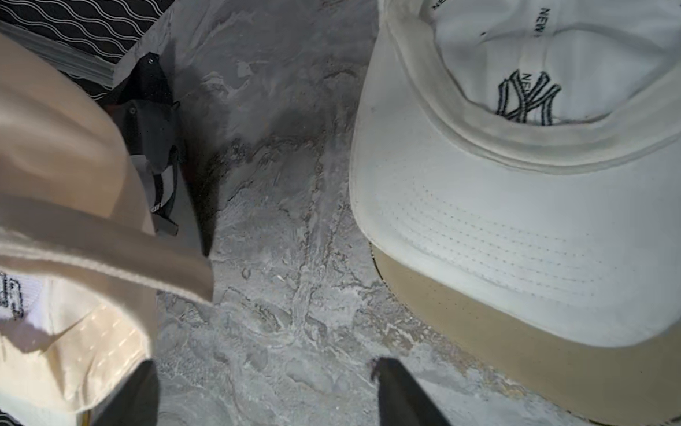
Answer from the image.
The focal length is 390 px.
In this image, the depth of the spot at [243, 400] is roughly 0.397 metres.
The distance between the camera and the spot at [335, 154] comes out to 0.361 metres.
Of the spot at [284, 339] and the spot at [429, 139], the camera is farther from the spot at [284, 339].
Relative to the camera, the spot at [206, 382] is deeper than the spot at [356, 253] by 0.099 metres.
Going straight from the spot at [603, 173] to the spot at [243, 400] covers 0.347 metres.
The camera is separated from the spot at [603, 173] by 0.219 metres.
A string stretched from the spot at [335, 154] to the spot at [429, 139] would measure 0.131 metres.
Measured in 3D, the distance from the spot at [356, 253] to the spot at [206, 382] is 0.239 metres.
